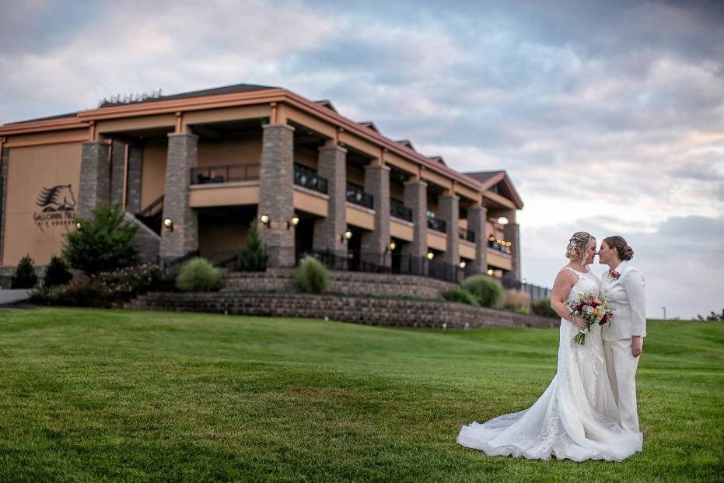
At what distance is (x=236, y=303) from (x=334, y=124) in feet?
41.4

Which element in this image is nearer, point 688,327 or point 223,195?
point 688,327

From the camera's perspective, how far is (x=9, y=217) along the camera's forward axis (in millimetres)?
41469

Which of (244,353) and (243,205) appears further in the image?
(243,205)

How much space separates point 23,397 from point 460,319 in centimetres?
2239

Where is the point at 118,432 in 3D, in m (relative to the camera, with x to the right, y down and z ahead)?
(-2.70, 2.12, 8.32)

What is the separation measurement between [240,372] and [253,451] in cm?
460

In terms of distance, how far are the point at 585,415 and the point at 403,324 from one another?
21.7m

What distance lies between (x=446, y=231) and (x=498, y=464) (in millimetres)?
42857

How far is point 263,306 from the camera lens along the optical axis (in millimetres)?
29188

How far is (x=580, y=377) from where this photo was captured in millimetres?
8141

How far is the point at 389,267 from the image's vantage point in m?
40.4

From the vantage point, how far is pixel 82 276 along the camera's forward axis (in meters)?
31.9

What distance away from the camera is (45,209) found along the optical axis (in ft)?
134

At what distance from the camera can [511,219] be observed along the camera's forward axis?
59938 millimetres

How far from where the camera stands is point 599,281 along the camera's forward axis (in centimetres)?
836

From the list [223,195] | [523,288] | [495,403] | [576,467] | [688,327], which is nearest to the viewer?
[576,467]

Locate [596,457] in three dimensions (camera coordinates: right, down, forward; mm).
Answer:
(2357, 2170, 7531)

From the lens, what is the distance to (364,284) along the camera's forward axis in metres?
33.1

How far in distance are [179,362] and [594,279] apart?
306 inches

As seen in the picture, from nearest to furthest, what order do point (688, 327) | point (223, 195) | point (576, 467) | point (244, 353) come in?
point (576, 467) → point (244, 353) → point (688, 327) → point (223, 195)

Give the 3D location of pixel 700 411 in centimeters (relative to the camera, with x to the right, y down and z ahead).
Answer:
(442, 223, 980)

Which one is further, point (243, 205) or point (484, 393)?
point (243, 205)
